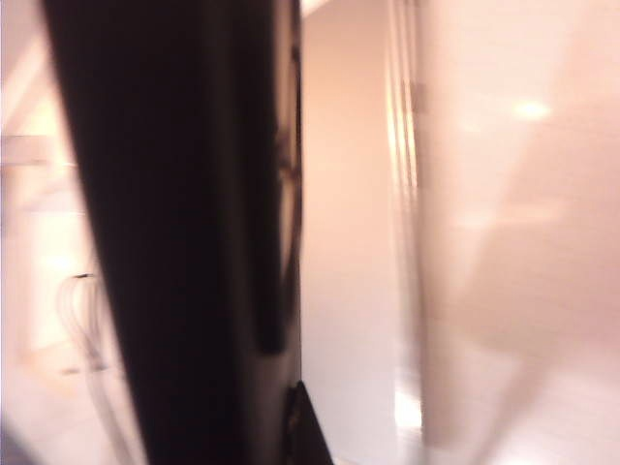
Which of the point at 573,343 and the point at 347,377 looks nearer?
the point at 573,343

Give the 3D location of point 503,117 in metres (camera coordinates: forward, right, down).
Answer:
(0.174, 0.074, -0.045)

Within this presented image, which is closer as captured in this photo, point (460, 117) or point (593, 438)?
point (593, 438)

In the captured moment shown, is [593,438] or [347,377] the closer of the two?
[593,438]

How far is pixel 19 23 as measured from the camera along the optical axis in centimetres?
54.2

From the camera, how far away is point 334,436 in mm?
211

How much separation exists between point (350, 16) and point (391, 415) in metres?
0.18

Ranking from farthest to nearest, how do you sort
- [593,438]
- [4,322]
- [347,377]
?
[4,322]
[347,377]
[593,438]

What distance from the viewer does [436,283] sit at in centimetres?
19.0

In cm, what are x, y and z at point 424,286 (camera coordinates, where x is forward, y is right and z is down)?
(19.1, 4.7, 2.4)

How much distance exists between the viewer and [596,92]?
0.15 meters

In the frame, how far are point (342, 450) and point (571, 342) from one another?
0.11m

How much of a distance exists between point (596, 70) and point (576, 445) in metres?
0.13

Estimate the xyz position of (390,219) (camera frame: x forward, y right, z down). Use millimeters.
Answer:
(188, 32, -5)

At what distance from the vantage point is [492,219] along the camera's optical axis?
17.5 cm

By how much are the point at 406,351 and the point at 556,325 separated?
0.184ft

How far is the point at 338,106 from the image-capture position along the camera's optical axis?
214 mm

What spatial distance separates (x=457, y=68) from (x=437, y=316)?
106mm

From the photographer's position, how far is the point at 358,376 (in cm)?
19.9

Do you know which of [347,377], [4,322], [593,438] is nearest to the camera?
[593,438]

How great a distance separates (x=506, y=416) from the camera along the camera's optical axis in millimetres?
169

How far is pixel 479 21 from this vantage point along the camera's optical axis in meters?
0.18

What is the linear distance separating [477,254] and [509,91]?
6.5cm
